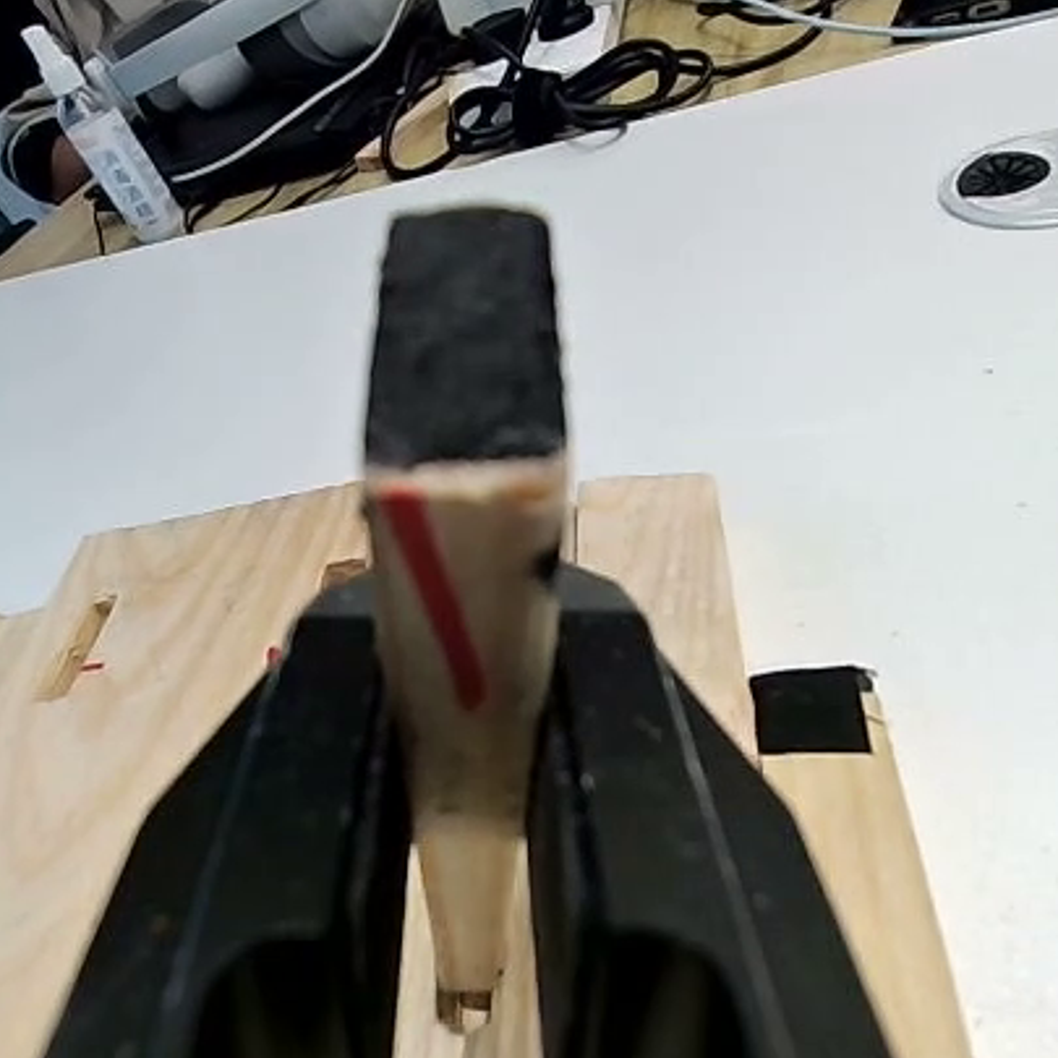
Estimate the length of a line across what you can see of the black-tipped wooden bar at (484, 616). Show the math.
Physical size ≈ 1.4 cm
Edges: (377, 616), (557, 616)
Size in the image = 557 − 377 = 180 px
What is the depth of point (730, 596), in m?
0.175
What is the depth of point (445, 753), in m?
0.070
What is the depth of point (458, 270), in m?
0.063
